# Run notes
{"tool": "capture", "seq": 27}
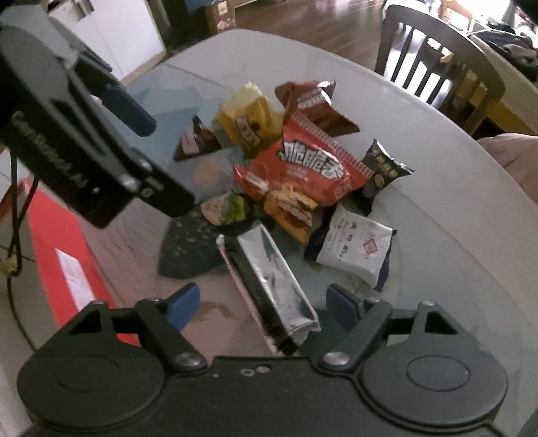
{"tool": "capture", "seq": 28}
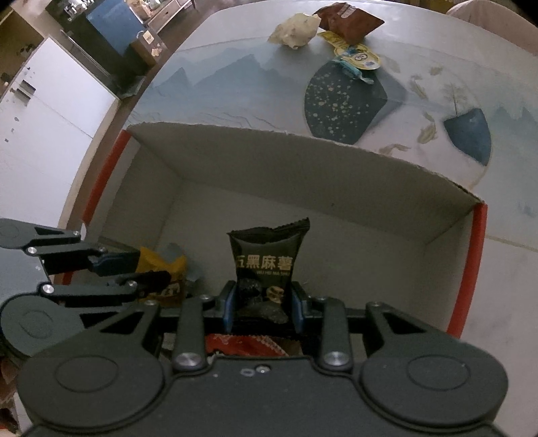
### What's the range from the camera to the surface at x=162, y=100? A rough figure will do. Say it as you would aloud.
Thirty-six centimetres

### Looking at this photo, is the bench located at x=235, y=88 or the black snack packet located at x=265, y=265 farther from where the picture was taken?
The bench

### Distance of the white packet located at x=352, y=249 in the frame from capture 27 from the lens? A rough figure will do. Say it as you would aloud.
Twenty-two centimetres

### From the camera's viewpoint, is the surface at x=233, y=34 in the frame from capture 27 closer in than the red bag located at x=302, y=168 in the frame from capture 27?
No

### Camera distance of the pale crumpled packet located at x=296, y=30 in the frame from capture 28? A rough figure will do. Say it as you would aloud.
Twenty-seven centimetres

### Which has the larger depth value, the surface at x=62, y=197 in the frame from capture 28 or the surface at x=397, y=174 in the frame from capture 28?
The surface at x=62, y=197 in the frame from capture 28

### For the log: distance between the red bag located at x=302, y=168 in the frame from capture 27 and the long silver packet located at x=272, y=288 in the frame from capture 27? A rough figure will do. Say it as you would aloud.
Eleven centimetres

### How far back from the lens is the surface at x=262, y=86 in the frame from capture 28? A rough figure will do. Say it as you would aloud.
Thirty centimetres

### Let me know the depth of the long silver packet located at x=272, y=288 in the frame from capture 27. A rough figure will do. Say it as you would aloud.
Twenty-one centimetres

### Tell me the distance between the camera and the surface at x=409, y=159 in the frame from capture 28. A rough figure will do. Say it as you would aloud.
Twenty-two centimetres

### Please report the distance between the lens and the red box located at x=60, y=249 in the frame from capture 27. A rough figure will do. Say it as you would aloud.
Eighteen centimetres

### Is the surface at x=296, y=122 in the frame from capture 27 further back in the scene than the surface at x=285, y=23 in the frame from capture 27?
No

